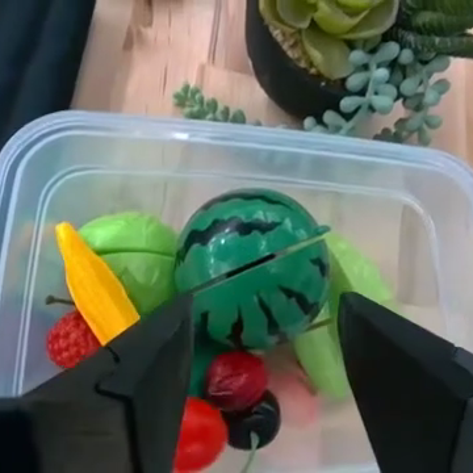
the strawberry from gripper fingertips: 8.7 centimeters.
the yellow-orange stick side relative to gripper (left/right): Left.
Euclidean distance to the watermelon from fingertips: 3.4 centimeters.
end effector approach offset of the yellow-orange stick: 4.4 centimeters.
